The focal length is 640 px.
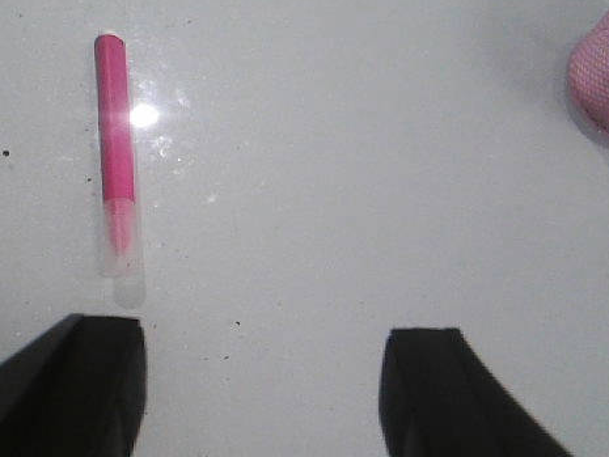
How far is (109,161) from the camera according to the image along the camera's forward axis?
0.309 meters

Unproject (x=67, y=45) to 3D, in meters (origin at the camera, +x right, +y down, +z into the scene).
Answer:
(-0.128, -0.099, 0.342)

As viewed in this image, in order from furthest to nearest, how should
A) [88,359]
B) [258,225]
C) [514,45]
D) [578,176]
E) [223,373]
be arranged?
[514,45] > [578,176] > [258,225] > [223,373] > [88,359]

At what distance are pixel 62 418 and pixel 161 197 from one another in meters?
0.237

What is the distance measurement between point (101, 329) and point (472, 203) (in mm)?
258

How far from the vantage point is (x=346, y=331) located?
303 mm

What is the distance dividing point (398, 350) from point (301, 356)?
0.637ft

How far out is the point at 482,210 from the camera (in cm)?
33.3

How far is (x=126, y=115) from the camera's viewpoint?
0.322 metres

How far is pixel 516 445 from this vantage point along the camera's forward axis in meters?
0.085

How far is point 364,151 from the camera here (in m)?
0.338

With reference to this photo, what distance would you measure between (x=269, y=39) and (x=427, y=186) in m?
0.120

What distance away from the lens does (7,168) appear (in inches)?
12.32

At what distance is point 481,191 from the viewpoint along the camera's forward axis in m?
0.337

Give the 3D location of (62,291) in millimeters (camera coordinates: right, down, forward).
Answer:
(-112, 29, 295)

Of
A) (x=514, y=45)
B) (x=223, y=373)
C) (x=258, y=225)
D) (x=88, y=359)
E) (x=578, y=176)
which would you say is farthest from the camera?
(x=514, y=45)

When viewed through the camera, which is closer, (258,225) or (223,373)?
(223,373)

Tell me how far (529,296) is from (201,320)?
15.9cm

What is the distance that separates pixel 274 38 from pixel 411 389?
0.960ft

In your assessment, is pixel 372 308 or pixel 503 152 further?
pixel 503 152

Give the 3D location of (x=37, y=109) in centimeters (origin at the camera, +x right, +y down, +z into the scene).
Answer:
(-13.8, -6.2, 32.6)

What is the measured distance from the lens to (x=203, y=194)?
0.320 meters
